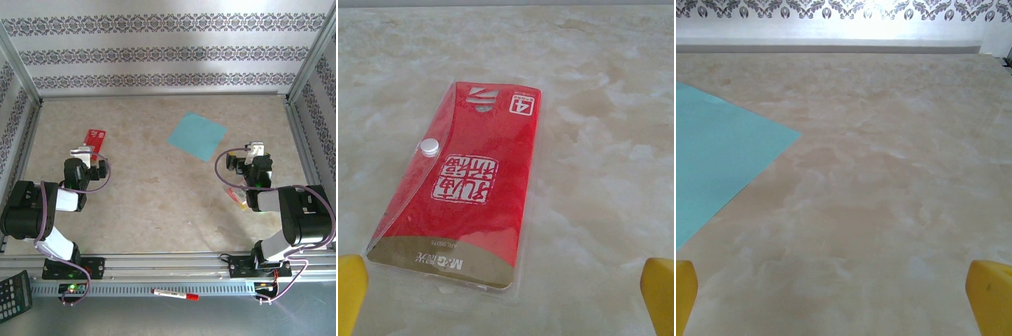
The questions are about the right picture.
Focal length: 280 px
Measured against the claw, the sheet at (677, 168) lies left.
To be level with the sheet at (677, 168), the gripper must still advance 147 millimetres.
